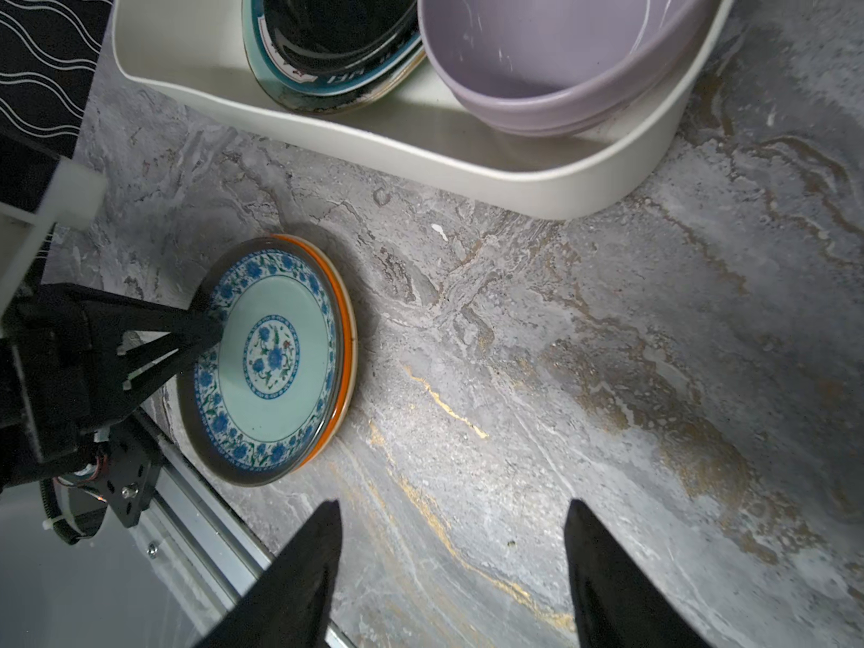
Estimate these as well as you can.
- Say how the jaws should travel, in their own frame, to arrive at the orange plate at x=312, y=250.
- Head 9 cm left, 1 cm up and 17 cm forward.
